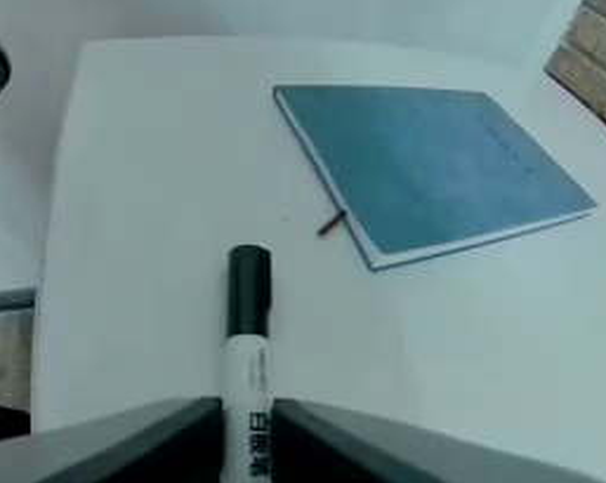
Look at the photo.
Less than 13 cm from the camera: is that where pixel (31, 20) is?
no
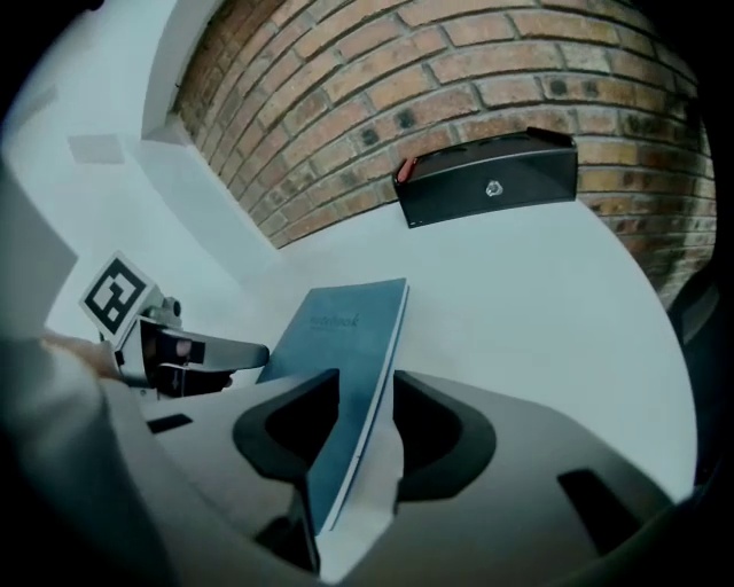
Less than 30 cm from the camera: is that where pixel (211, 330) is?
no
